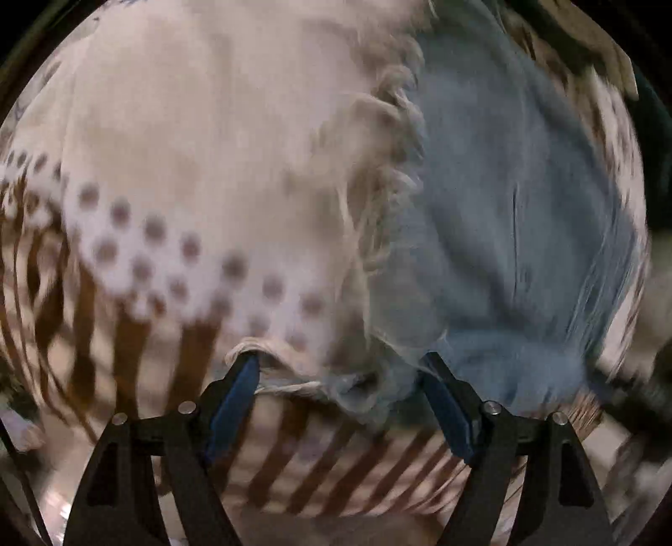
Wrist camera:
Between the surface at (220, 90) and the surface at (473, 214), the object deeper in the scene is the surface at (473, 214).
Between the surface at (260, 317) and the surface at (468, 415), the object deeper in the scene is the surface at (260, 317).
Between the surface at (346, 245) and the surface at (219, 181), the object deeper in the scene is the surface at (346, 245).
